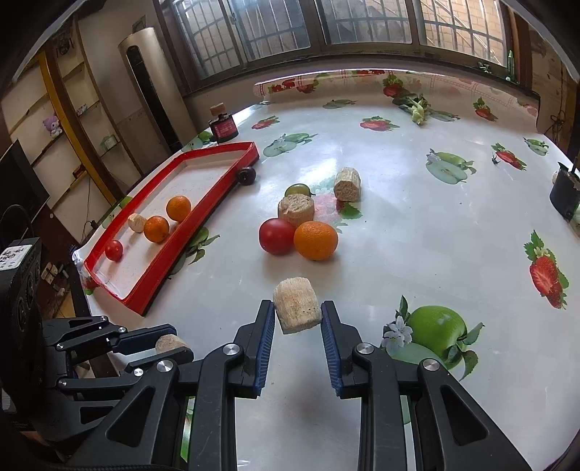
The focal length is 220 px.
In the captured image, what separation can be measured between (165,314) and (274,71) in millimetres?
1637

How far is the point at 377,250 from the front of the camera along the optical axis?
0.184 metres

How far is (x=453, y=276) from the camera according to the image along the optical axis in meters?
0.150

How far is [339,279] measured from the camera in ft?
0.575

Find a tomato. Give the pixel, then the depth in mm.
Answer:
(276, 236), 191 mm

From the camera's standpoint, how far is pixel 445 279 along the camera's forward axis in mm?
151

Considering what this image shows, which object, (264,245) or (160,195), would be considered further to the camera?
(160,195)

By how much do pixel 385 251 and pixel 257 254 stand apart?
0.117m

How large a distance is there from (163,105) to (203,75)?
1.836 ft

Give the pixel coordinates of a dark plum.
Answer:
(247, 176)

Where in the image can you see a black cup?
(566, 194)

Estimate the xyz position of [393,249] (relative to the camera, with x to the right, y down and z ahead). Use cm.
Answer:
(8.5, 0.0, 18.1)

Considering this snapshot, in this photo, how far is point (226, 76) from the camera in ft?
4.691

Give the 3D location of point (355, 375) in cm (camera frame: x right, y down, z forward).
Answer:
(2.1, 4.5, 6.9)

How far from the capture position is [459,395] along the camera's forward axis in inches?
1.81

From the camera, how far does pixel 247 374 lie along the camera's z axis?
0.069m

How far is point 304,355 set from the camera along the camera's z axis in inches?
5.62

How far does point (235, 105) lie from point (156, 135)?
0.887m

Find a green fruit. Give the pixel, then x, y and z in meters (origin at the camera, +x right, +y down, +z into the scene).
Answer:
(298, 189), at (0.003, -0.063, 0.228)

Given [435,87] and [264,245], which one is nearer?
[264,245]

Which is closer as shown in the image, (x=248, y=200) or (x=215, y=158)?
(x=248, y=200)
